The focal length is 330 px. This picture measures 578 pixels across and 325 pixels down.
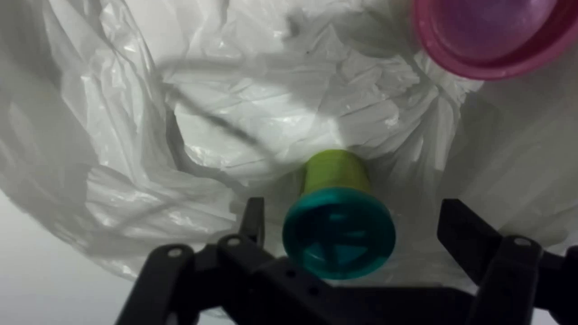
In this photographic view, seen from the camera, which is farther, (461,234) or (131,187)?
(131,187)

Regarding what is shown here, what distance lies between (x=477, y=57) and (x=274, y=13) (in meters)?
0.086

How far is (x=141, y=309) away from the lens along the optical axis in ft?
0.276

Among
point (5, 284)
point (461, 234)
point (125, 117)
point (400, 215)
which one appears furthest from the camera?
point (5, 284)

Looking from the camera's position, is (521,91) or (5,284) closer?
(521,91)

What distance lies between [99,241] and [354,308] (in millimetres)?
125

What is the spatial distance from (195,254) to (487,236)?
0.107 meters

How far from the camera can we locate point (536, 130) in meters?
0.158

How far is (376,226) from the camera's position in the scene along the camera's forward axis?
140 mm

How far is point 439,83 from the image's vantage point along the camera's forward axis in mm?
156

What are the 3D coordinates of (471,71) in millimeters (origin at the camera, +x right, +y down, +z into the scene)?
(58, -30, 107)

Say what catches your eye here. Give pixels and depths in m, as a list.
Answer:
- teal-lidded green cup (339, 225): 0.145 m

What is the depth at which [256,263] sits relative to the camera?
0.331 feet

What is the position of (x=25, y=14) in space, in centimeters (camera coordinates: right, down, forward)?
(-10.8, -6.1, 13.5)

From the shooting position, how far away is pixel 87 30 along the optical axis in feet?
0.484

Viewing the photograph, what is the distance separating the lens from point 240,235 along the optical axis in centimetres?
11.9

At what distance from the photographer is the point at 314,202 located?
0.139 metres

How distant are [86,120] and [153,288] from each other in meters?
0.109
